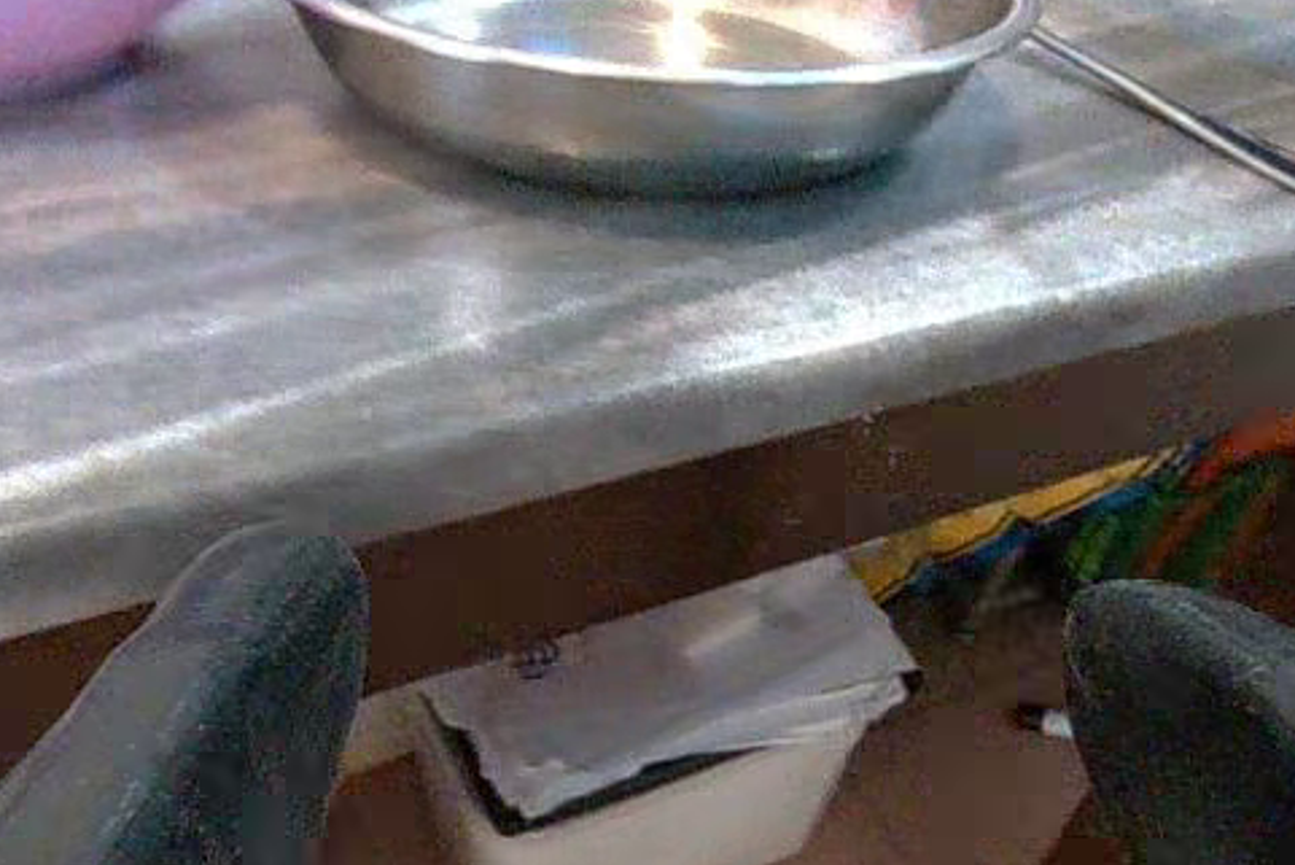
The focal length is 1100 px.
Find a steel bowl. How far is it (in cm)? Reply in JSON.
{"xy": [625, 39], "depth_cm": 25.3}
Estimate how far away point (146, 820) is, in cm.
6.0
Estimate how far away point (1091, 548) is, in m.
1.009
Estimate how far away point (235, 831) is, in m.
0.071
